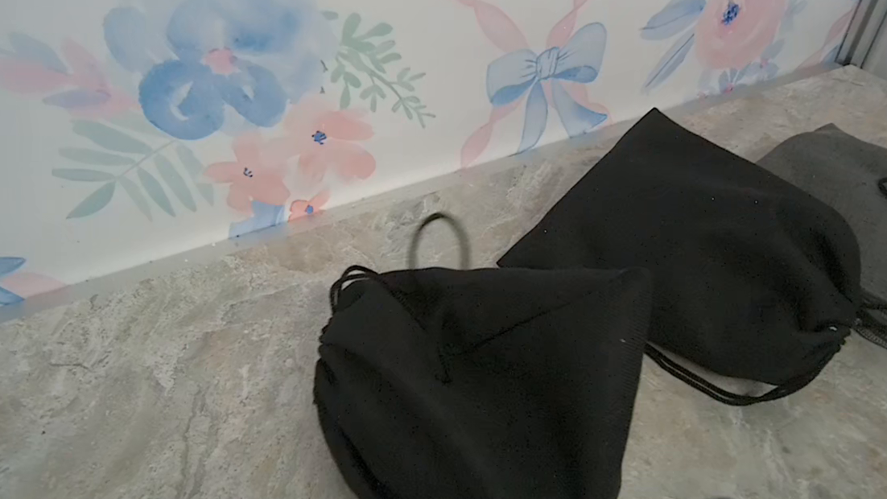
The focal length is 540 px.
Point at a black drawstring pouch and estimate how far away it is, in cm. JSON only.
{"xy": [476, 376], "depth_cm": 28.2}
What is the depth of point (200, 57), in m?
0.405
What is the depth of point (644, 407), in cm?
35.1
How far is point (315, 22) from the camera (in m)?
0.429
